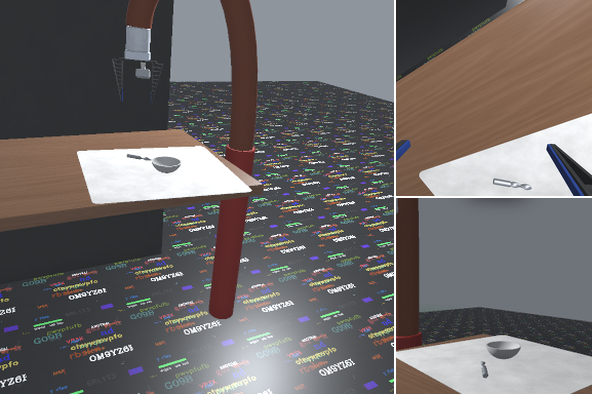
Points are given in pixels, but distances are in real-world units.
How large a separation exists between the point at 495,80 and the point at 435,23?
378 mm

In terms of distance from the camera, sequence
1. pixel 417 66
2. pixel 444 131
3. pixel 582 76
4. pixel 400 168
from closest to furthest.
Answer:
1. pixel 582 76
2. pixel 444 131
3. pixel 400 168
4. pixel 417 66

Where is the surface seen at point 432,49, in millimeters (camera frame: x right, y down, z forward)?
(-325, -258, 666)

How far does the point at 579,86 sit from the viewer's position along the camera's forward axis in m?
0.187

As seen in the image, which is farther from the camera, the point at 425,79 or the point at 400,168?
the point at 400,168

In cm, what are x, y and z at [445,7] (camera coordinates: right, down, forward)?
(-14.0, -26.2, 36.0)

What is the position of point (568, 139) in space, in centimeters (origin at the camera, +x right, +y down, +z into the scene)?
(12.8, 7.3, 21.7)

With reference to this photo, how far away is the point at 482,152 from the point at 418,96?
0.142m

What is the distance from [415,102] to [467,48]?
4.56 inches

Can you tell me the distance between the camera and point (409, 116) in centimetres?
20.3

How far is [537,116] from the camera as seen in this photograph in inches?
7.99

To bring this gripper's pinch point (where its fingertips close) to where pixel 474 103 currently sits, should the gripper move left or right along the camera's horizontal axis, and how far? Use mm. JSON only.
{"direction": "left", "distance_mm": 21}

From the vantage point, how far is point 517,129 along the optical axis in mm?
211

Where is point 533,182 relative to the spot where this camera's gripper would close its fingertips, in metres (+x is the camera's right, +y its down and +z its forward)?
(0.088, 0.140, 0.170)

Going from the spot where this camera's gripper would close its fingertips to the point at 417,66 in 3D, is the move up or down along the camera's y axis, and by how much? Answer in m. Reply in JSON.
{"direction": "up", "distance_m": 0.222}

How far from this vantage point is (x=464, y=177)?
0.806ft

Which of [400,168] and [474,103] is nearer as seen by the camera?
[474,103]

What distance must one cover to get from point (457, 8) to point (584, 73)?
1.383 feet

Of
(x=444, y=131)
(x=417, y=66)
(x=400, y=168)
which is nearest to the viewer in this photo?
(x=444, y=131)

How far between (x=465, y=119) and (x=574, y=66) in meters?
0.181

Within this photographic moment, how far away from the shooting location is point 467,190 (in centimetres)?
25.8

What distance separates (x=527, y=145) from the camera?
221mm

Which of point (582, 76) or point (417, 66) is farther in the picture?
point (417, 66)

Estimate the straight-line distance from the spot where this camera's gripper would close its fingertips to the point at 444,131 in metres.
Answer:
0.155

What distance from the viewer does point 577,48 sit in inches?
6.68

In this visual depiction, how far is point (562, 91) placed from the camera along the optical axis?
0.190m

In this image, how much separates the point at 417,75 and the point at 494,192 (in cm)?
26.5
